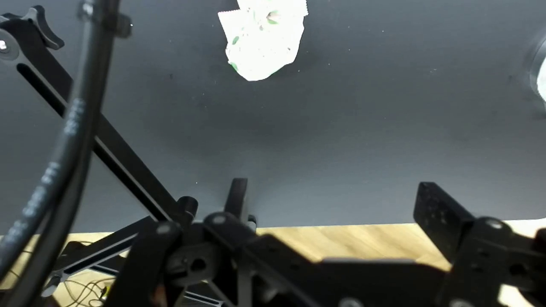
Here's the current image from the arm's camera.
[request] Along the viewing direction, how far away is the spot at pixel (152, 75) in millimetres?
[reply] 473
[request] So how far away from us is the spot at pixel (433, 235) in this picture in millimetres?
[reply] 144
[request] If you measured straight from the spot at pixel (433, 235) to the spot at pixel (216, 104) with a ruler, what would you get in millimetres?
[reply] 415
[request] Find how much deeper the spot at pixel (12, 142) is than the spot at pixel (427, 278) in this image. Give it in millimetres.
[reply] 446
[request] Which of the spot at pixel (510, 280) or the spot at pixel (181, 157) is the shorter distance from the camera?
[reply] spot at pixel (510, 280)
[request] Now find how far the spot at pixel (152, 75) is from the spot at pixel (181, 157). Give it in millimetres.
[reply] 155
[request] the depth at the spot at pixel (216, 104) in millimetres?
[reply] 505
